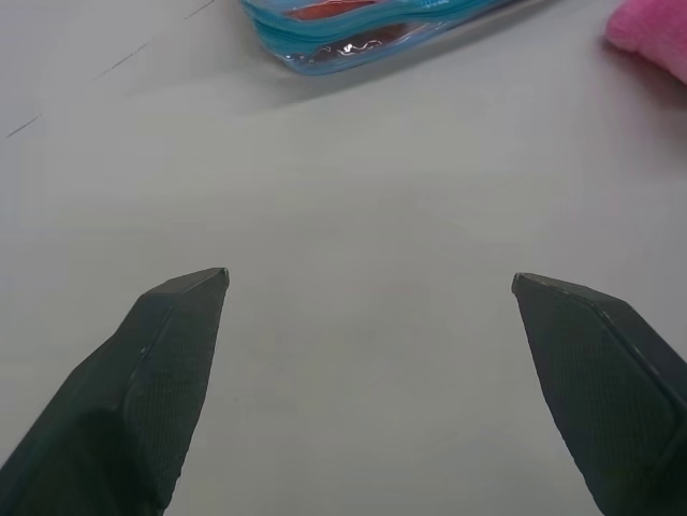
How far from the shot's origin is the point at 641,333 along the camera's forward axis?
0.065m

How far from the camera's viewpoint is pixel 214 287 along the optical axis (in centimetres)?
9.2

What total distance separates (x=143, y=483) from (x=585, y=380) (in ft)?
0.237

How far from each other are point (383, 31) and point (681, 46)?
0.133 meters

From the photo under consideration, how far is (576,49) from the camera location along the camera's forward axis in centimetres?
20.0

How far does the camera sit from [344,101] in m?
0.213

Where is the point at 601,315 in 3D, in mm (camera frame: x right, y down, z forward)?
(42, 9, 69)

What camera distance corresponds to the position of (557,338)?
0.265ft

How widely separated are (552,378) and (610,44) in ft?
0.636

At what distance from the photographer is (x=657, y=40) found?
0.610ft

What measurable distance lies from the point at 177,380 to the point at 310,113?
0.173 meters

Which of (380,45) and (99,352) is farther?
(380,45)

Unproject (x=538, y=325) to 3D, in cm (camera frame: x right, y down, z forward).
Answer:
(4.1, 1.4, 8.8)

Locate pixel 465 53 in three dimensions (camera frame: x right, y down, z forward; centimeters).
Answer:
(6.2, -10.4, 21.2)

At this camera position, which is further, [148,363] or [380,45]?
[380,45]

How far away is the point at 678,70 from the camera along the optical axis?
0.597ft

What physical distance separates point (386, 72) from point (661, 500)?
0.206 m

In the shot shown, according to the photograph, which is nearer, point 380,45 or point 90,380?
point 90,380

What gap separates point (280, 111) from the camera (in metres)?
0.220

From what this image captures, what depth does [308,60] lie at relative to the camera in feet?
0.743
